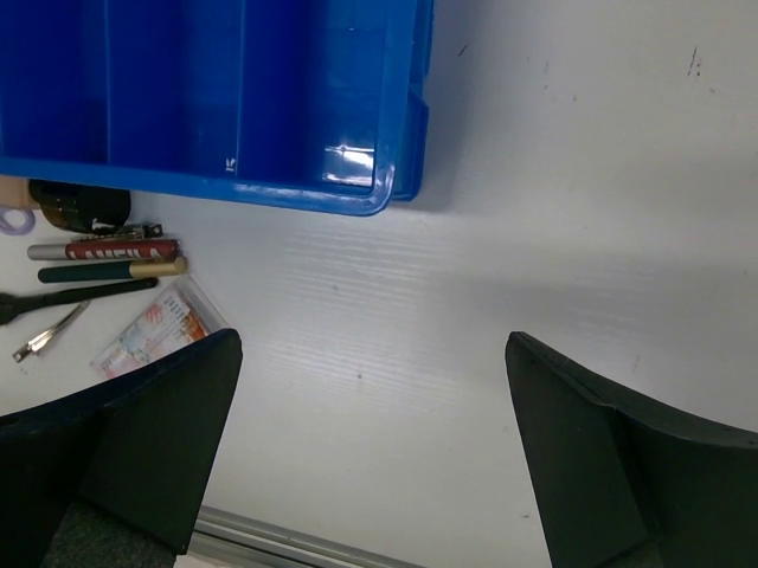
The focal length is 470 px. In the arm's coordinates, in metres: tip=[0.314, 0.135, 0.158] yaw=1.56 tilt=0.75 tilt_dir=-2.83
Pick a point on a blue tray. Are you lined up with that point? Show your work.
Blue tray: at (282, 103)
Spot straight below the gripper: (448, 275)
Offset right in the picture: about -0.097 m
Offset up in the picture: about 0.101 m
Picture right, in the arm's axes = (cos(yaw), sin(yaw)) = (cos(1.56), sin(1.56)) = (0.011, 1.000)
Picture up, in the arm's axes = (-sin(yaw), cos(yaw)) = (-1.000, 0.011)
Move = offset right * picture right + offset up * picture up = -0.097 * (0.011, 1.000) + 0.101 * (-1.000, 0.011) = (-0.102, -0.096) m
New position = tip + move = (0.314, 0.135) + (-0.102, -0.096) = (0.212, 0.039) m
Distance to move = sqrt((-0.102)^2 + (-0.096)^2) = 0.140 m
Lined up (within 0.02 m)? 0.140 >= 0.02, so no
